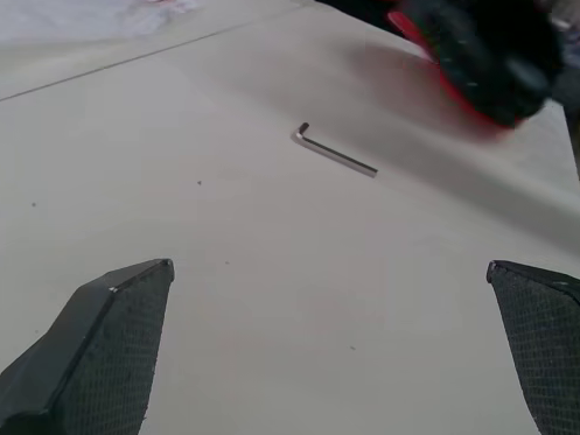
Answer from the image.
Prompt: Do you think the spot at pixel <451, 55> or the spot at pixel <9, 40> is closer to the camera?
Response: The spot at pixel <9, 40>

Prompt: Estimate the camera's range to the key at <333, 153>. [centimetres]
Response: 33.1 cm

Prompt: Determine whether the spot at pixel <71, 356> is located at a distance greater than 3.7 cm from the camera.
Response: Yes

